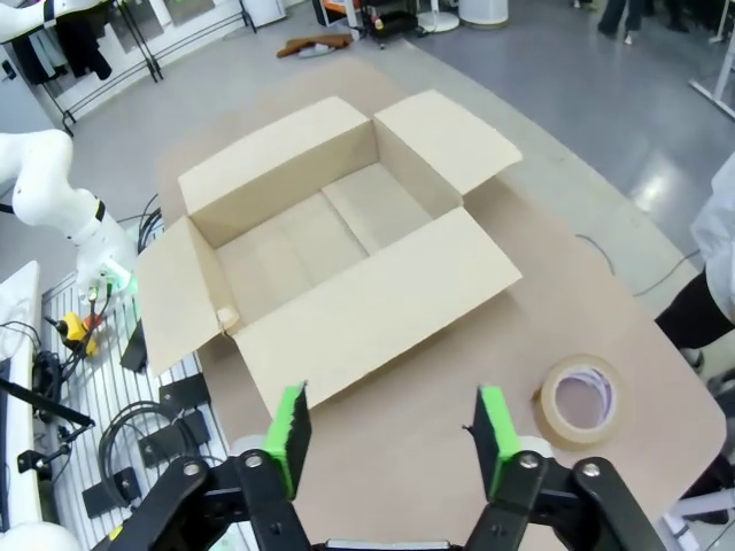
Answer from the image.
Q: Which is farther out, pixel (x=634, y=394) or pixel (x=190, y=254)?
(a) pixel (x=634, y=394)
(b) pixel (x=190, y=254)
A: b
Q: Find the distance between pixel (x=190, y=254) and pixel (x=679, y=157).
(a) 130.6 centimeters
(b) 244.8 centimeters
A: b
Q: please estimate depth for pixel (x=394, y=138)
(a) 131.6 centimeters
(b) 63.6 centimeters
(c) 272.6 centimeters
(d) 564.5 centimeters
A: b
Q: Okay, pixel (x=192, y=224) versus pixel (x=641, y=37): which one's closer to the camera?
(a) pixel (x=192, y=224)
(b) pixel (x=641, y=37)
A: a
